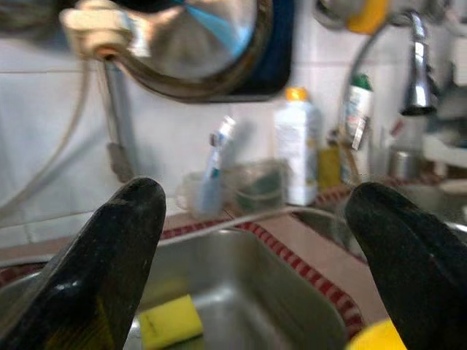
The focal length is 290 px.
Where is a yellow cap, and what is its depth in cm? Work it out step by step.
Position in the image: (294, 94)
Opposite edges: (286, 94), (307, 94)
Size in the image = 307 - 286 = 21 px
True size ≈ 3.9 cm
Depth = focal length * true size / size in the image = 290 * 3.9 / 21 = 53.9 cm
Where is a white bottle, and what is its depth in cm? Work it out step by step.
Position in the image: (297, 120)
Opposite edges: (297, 87), (297, 205)
Size in the image = 205 - 87 = 118 px
True size ≈ 22.4 cm
Depth = focal length * true size / size in the image = 290 * 22.4 / 118 = 55.1 cm
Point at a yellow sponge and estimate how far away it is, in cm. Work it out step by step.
Position in the image: (172, 322)
Opposite edges: (140, 333), (197, 313)
Size in the image = sqrt((197 - 140)^2 + (333 - 313)^2) = 60 px
True size ≈ 9.2 cm
Depth = focal length * true size / size in the image = 290 * 9.2 / 60 = 44.5 cm
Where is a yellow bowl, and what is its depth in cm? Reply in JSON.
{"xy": [380, 335], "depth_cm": 18.6}
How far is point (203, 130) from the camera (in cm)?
56.4
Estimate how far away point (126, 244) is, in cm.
6.9
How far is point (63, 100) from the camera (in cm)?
46.3
